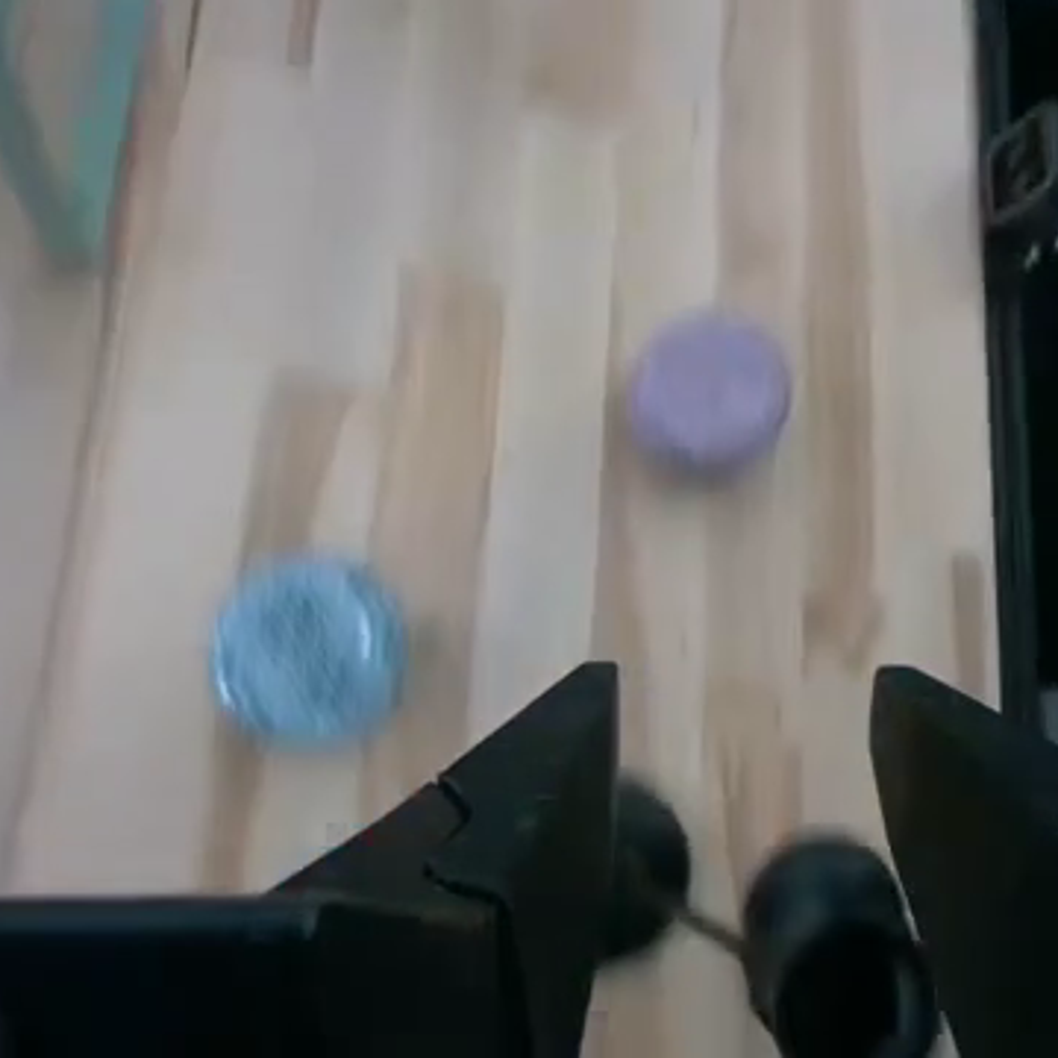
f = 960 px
1. Can I get the width of the stubby blue-patterned holder at <307, 636>?
0.062 m
